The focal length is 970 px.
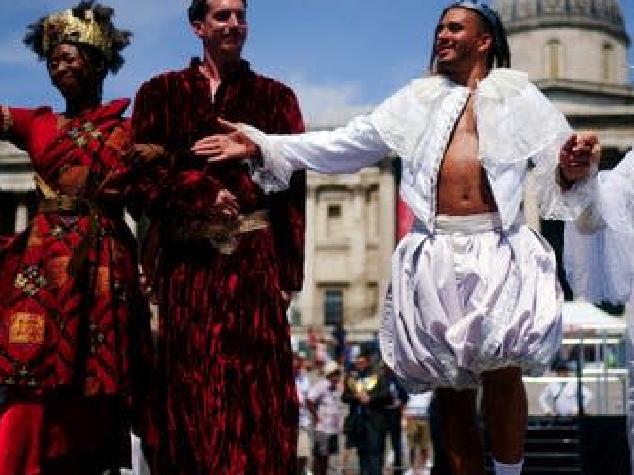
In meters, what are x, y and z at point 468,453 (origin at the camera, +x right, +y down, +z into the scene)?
(0.61, 0.86, 3.86)

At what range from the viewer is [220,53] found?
409 cm

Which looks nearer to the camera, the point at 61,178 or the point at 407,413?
the point at 61,178

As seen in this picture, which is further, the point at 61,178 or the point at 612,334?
the point at 612,334

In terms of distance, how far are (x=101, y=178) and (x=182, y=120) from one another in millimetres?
415

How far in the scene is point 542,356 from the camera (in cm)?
366

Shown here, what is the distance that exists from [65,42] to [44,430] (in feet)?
5.26

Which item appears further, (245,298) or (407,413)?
(407,413)

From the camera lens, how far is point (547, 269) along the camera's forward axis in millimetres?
3778

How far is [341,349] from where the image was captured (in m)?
30.8

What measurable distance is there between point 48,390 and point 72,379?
0.10 metres

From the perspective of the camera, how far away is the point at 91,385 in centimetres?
387

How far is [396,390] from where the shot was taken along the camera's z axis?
15.5m

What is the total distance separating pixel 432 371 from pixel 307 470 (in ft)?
35.9

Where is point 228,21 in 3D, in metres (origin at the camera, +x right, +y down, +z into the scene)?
(-0.37, -0.90, 4.04)

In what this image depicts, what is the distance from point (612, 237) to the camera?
13.5 feet

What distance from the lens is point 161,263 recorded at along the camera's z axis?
4020 millimetres

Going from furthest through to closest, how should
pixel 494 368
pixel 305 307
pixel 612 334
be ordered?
1. pixel 305 307
2. pixel 612 334
3. pixel 494 368

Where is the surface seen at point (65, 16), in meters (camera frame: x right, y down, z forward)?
(-1.07, -0.95, 4.18)

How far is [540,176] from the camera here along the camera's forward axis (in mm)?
3895

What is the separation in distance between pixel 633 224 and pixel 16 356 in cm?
257

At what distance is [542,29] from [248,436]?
5314cm

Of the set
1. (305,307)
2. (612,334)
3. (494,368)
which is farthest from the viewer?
(305,307)
